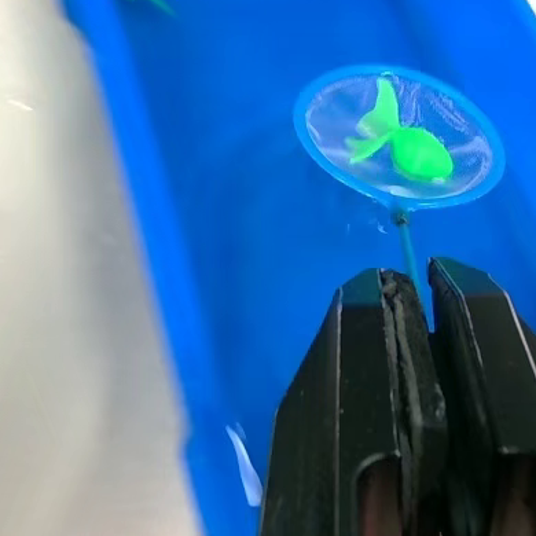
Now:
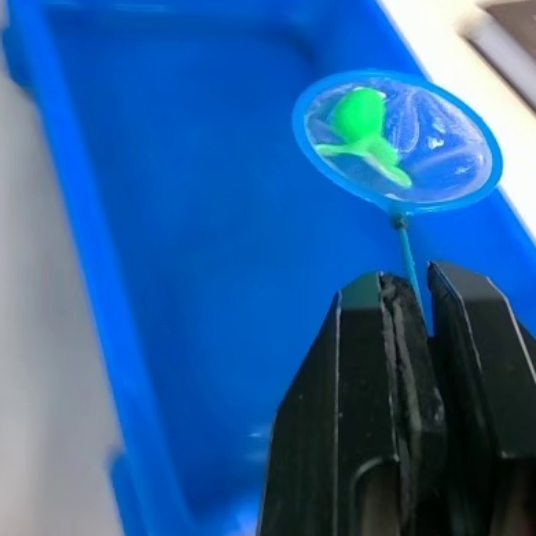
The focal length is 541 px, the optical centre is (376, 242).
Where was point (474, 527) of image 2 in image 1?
on the gripper
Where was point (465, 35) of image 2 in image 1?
out of view
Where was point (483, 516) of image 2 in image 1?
on the gripper
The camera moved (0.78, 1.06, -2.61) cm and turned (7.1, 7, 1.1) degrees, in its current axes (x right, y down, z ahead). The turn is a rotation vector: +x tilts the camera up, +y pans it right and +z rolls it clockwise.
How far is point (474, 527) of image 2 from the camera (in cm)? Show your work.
Same point in image 1: it moves with the camera, so can't triangulate
Estimated depth ≈ 6.1 cm
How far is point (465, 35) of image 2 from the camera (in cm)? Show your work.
Same point in image 1: out of view, so can't triangulate
Estimated depth ≈ 46.8 cm
